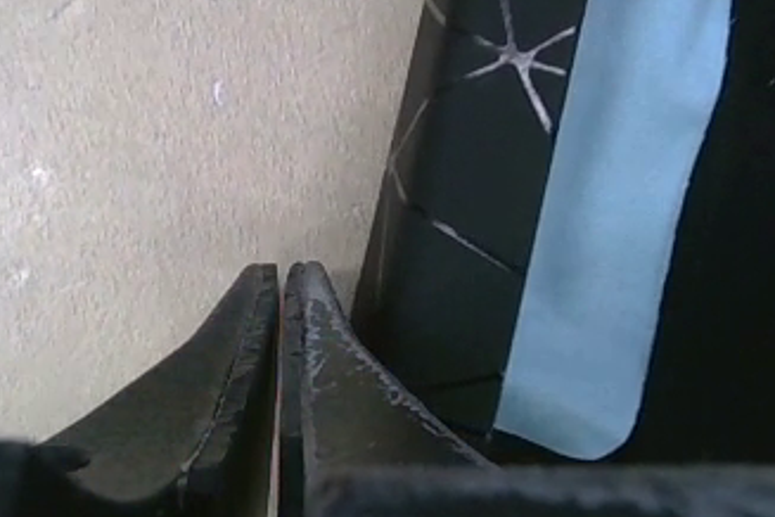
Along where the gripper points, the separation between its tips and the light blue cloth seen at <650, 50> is 33 millimetres.
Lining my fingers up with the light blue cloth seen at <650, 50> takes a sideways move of 62 millimetres to the right.
